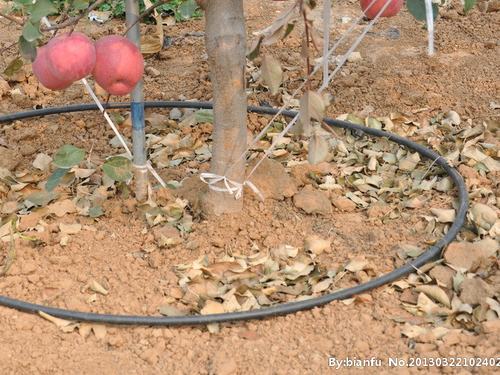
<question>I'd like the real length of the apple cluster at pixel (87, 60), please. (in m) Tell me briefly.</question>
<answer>It measures roughly 0.15 metres.</answer>
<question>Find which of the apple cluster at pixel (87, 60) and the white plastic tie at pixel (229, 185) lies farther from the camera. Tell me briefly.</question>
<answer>The white plastic tie, by depth.</answer>
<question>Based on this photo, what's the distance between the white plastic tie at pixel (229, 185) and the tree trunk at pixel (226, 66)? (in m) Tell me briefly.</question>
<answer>It comes to 0.19 metres.</answer>
